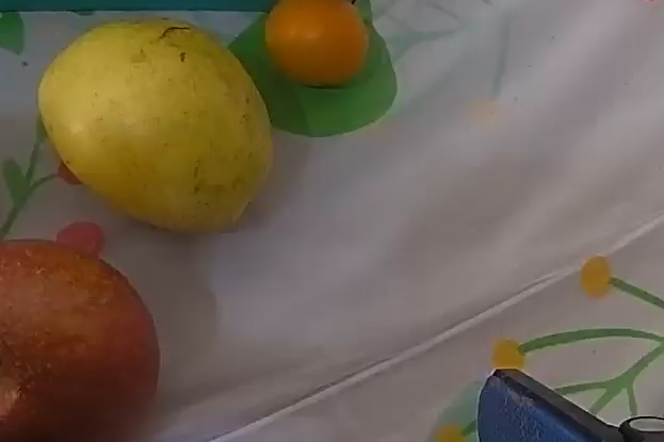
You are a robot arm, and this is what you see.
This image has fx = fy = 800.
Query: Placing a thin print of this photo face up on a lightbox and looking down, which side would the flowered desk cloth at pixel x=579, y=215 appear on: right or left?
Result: right
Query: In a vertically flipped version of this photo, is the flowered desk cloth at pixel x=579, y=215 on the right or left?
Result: right
